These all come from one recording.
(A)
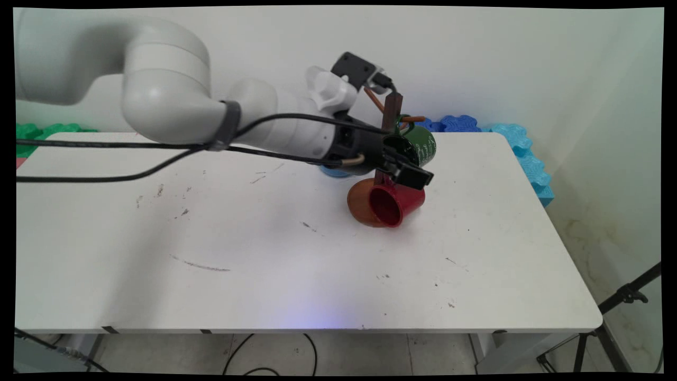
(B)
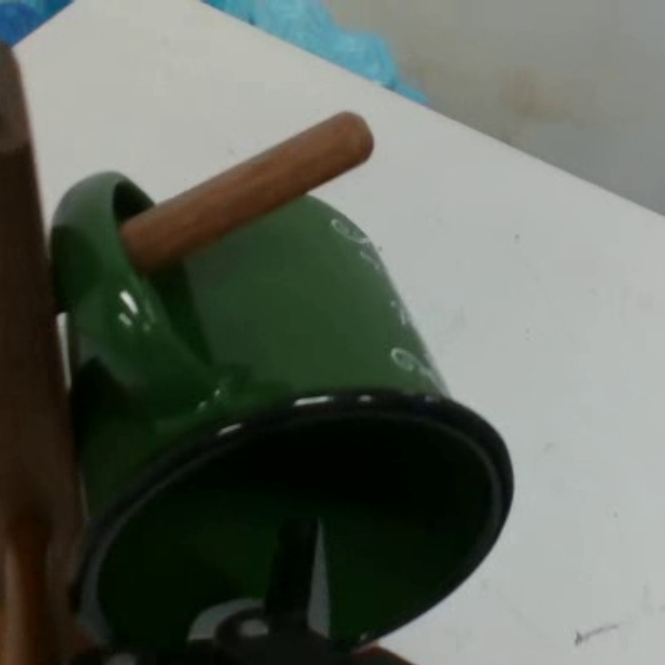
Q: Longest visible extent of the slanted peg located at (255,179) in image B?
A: Around 4.5 cm.
